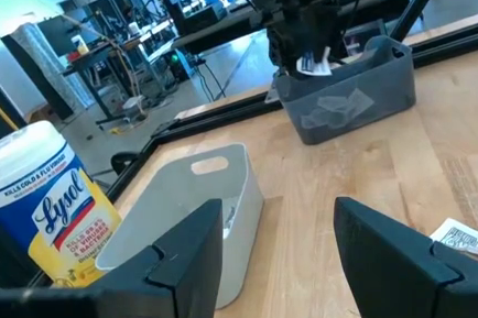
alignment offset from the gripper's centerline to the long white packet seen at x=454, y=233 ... right: 17.3 centimeters and down: 12.0 centimeters
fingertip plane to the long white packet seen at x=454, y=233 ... 16.8 centimeters
